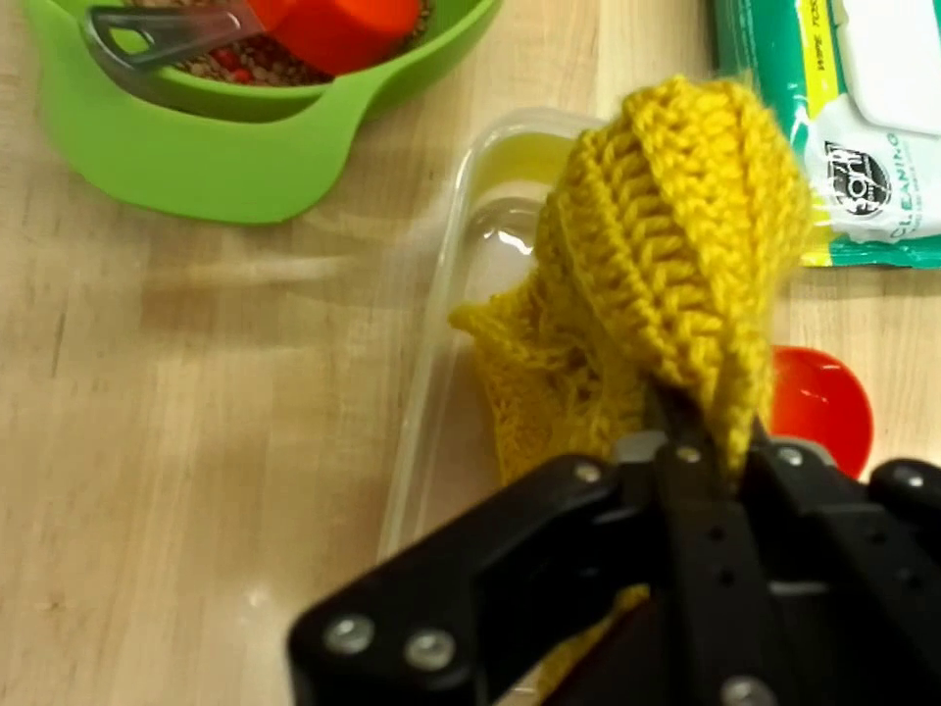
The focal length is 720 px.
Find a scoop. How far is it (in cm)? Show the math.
Location: (341, 35)
Endpoints: (87, 37), (406, 37)
Apparent size = 406 − 87 = 319 px
Physical size ≈ 11.0 cm
Distance = focal length × physical size / apparent size = 720 × 11.0 / 319 = 24.8 cm
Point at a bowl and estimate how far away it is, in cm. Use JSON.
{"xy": [263, 135], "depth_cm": 22.2}
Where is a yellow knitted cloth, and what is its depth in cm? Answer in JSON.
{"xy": [672, 233], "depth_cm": 15.1}
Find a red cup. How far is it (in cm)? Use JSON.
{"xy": [820, 405], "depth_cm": 31.7}
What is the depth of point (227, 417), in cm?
28.9
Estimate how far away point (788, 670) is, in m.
0.073
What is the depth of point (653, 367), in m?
0.148
